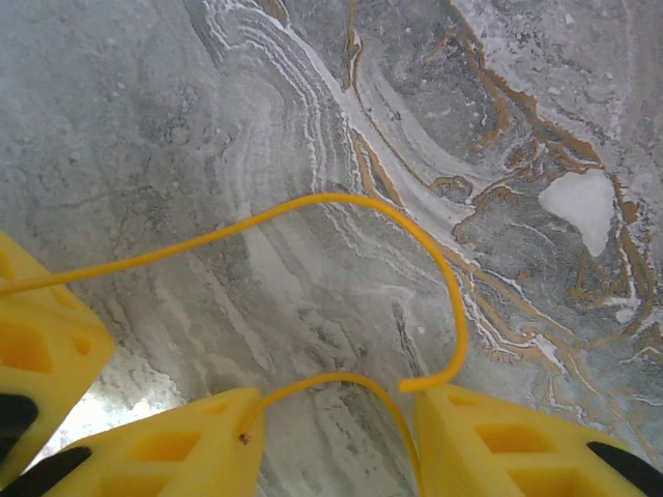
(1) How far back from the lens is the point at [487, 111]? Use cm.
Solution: 10.0 centimeters
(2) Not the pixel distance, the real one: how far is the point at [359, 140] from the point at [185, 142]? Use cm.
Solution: 4.1 centimeters
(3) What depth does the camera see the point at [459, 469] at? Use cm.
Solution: 6.2 centimeters
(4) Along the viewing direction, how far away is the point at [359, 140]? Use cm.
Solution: 9.8 centimeters
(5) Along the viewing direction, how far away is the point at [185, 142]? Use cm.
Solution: 9.5 centimeters
